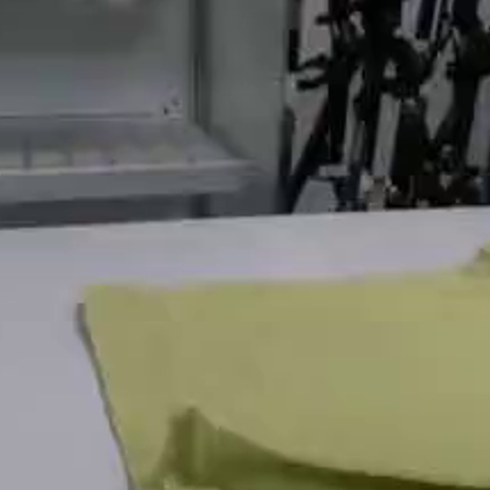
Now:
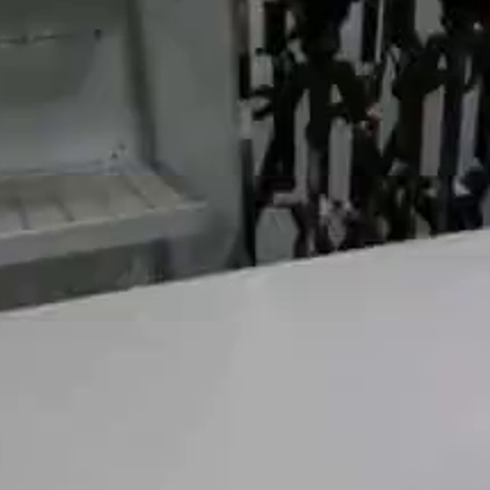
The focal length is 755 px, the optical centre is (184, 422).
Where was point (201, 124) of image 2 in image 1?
[251, 84]
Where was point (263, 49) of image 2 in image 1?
[325, 17]
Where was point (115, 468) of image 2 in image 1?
[94, 362]
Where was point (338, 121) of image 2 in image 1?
[387, 97]
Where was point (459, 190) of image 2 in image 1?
out of view
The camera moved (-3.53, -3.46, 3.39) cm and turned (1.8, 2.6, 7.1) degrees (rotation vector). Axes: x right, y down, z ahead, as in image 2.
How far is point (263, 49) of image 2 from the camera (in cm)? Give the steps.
Same point in image 1: (325, 17)
Lens distortion: small
Corrected for the turn = (325, 17) rotated by (-1.8, -2.6, -7.1) degrees = (240, 37)
Parallax in x = 240 - 263 = -23 px
Pixels from centre = 240 - 184 = 56 px
Depth = (focal length * move right - pixels from centre * move ahead) / parallax = (755 * (-3.53) - 56 * 3.39) / (-23) = (-2665.15 - 189.84) / (-23) = -2854.99 / (-23) = 124.1 cm
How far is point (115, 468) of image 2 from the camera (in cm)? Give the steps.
Same point in image 1: (94, 362)
Lens distortion: small
Corrected for the turn = (94, 362) rotated by (-1.8, -2.6, -7.1) degrees = (54, 399)
Parallax in y = 399 - 468 = -69 px
Pixels from centre = 399 - 422 = -23 px
Depth = (focal length * move down - pixels from centre * move ahead) / parallax = (755 * (-3.46) - (-23) * 3.39) / (-69) = (-2612.3 - (-77.97)) / (-69) = -2534.33 / (-69) = 36.7 cm
